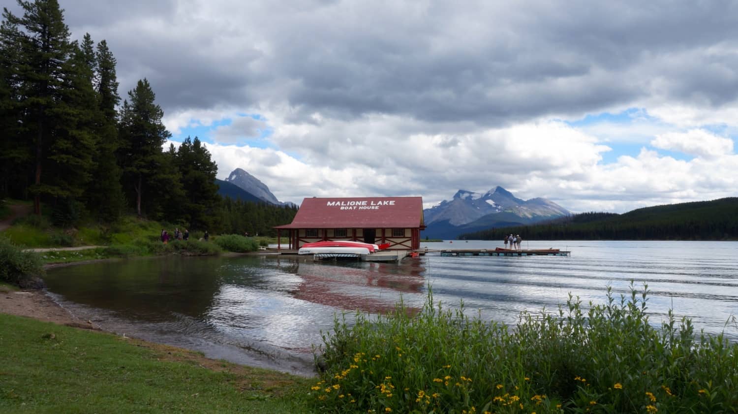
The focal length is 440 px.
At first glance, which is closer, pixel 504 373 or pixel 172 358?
pixel 504 373

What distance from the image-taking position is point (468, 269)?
106ft

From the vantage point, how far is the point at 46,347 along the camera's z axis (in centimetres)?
752

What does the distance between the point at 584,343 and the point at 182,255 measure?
128ft

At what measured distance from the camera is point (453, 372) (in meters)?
5.06

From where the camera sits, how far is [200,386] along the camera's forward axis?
6.28 m

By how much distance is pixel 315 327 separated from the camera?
38.7ft

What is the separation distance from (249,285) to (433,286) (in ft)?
28.6

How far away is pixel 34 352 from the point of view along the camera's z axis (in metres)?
7.10

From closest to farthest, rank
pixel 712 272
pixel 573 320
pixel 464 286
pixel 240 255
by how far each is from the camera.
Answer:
pixel 573 320
pixel 464 286
pixel 712 272
pixel 240 255

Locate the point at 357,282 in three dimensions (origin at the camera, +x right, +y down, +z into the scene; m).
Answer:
(-0.58, 3.77, 21.89)

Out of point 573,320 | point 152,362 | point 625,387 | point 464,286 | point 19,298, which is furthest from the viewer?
point 464,286

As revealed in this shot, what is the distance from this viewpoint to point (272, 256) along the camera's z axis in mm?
41406

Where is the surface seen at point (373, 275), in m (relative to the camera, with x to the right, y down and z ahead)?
(0.24, 3.96, 25.28)

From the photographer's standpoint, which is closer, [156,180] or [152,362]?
[152,362]

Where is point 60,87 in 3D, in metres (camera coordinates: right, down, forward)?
(-23.66, -9.14, 33.53)

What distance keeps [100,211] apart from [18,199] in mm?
6027

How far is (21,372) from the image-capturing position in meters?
5.86

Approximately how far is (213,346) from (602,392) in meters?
8.08

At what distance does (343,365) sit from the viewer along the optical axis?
600 cm

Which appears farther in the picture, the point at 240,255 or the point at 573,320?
the point at 240,255

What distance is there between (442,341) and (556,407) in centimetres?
170

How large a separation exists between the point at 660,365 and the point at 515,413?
1.50 metres
